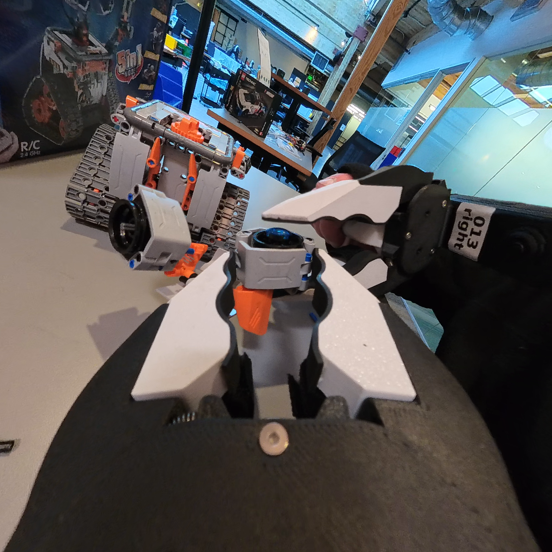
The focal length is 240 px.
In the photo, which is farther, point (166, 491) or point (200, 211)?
point (200, 211)

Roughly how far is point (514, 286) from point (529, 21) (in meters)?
4.230

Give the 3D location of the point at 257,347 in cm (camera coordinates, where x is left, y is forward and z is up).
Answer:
(1.7, 22.2, -6.7)

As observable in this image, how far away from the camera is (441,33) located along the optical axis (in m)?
4.128

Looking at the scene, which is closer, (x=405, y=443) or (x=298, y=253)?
(x=405, y=443)

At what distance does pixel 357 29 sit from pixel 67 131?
6.616m

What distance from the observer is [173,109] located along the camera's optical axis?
0.240 metres

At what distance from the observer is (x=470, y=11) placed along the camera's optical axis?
10.124 feet

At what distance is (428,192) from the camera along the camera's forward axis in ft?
0.569

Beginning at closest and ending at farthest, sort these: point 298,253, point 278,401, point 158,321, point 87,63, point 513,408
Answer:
point 158,321 → point 298,253 → point 278,401 → point 513,408 → point 87,63

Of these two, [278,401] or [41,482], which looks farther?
[278,401]

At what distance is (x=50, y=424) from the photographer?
0.408 feet

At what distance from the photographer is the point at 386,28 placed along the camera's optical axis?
2.883 m

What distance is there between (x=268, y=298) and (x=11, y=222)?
0.745ft

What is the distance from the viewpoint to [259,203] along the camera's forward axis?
482mm

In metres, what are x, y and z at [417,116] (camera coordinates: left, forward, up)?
(-2.496, 4.158, 2.824)

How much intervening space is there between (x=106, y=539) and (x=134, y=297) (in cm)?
18.8

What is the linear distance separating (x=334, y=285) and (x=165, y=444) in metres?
0.076

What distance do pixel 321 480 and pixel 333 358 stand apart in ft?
0.102

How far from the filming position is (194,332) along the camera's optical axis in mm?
79

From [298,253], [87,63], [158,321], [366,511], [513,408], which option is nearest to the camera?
[366,511]

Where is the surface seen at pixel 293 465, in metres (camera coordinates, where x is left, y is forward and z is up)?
(-0.003, 0.046, -0.036)

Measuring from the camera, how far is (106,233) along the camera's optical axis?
0.235 m
